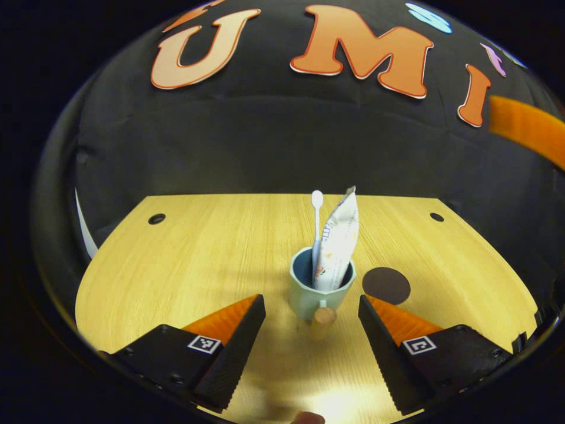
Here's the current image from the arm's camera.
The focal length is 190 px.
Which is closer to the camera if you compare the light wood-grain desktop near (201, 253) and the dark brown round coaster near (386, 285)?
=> the dark brown round coaster
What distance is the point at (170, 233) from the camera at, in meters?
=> 0.420 m
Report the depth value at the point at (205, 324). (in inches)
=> 3.7 in
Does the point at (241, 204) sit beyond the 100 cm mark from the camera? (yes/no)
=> no
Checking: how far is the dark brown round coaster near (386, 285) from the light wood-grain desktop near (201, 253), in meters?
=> 0.370 m
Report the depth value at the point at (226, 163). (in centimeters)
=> 50.4 cm
